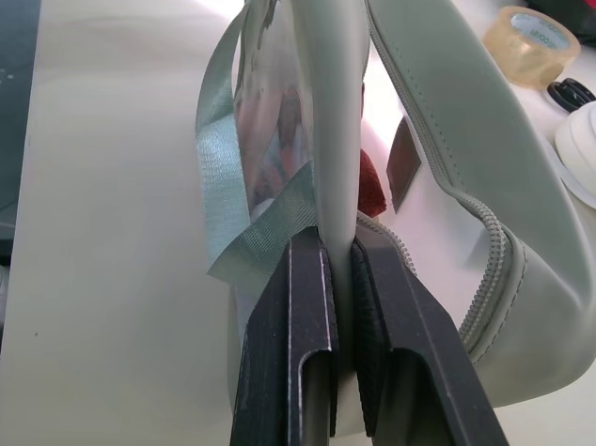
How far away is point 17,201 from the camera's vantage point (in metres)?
0.246

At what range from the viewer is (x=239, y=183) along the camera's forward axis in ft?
0.573

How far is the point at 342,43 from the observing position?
89 mm

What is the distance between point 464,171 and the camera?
0.116 meters

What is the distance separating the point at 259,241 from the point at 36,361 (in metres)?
0.149

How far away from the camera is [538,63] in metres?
0.419

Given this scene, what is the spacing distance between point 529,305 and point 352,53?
2.86 inches

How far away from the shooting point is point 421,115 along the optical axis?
123mm

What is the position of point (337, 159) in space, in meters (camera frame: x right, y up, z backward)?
(0.009, 0.014, -0.081)

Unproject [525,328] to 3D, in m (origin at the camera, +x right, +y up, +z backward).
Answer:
(0.052, -0.024, -0.086)

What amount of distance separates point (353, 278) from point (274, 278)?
0.053 ft

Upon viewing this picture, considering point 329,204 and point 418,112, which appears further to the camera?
point 418,112

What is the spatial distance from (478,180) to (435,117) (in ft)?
0.083

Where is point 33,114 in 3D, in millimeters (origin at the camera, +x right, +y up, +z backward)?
(-191, 79, -266)

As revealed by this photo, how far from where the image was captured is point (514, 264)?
86mm

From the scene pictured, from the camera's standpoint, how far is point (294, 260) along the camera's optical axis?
6.9cm

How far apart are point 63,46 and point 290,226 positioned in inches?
12.80

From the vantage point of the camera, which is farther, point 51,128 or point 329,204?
point 51,128

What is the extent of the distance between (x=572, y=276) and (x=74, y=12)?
42.2 centimetres

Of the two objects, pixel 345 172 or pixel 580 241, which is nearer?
pixel 345 172

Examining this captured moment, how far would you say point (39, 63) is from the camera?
295mm

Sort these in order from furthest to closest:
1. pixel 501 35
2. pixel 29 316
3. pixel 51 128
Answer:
pixel 501 35, pixel 51 128, pixel 29 316

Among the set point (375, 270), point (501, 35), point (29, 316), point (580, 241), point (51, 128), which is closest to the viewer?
point (375, 270)
